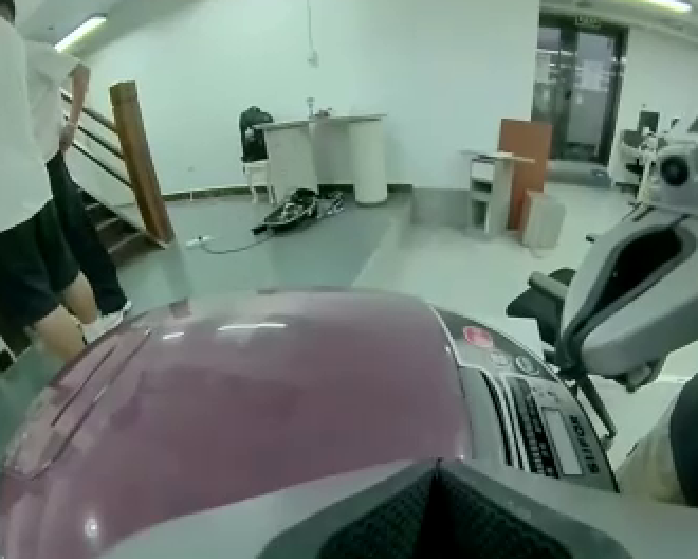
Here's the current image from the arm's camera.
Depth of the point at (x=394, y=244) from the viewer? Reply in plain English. It's 2.35 m away.
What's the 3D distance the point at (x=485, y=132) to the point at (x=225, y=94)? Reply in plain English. Close to 2.60 m.
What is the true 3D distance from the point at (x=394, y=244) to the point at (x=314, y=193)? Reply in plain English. About 0.81 m, straight-line.
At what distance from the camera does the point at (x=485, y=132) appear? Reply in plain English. I'd say 2.54 m.
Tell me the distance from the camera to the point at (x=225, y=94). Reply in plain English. Looks like 3.11 m.
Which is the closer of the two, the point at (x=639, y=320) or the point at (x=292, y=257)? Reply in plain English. It looks like the point at (x=639, y=320) is nearer.
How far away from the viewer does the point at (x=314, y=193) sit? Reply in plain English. The point at (x=314, y=193) sits about 2.63 m away.
